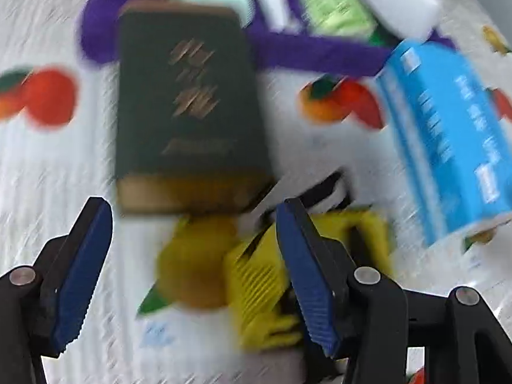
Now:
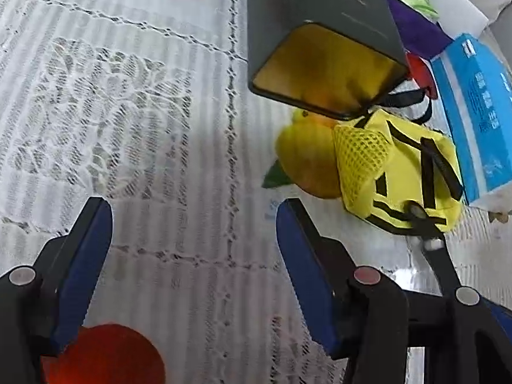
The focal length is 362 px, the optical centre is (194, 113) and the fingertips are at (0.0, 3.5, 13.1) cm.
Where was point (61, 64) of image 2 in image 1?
out of view
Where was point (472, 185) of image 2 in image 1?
[429, 226]
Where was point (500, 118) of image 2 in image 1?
[454, 146]
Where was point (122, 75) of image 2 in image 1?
[7, 237]
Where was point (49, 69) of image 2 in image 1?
out of view
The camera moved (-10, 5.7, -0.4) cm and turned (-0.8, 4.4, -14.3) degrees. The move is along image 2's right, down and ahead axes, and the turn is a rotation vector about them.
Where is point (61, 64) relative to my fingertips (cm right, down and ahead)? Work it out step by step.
In image 1: out of view, so can't triangulate
Depth ≈ 16.7 cm
Right of the camera ≈ -6.5 cm
Down from the camera ≈ -2.4 cm
From the fingertips = (right, down, depth) - fingertips = (-6.5, -2.4, 16.7) - (0.0, 3.5, 13.1) = (-6.5, -5.9, 3.6) cm
Would the fingertips close on that exact spot? no
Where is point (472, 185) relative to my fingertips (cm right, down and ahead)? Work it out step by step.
In image 1: (429, 226)
Lens distortion: too large to triangulate
Depth ≈ 23.0 cm
Right of the camera ≈ 23.0 cm
Down from the camera ≈ 5.9 cm
From the fingertips = (right, down, depth) - fingertips = (23.0, 5.9, 23.0) - (0.0, 3.5, 13.1) = (23.0, 2.4, 9.9) cm
Would the fingertips close on that exact spot? no
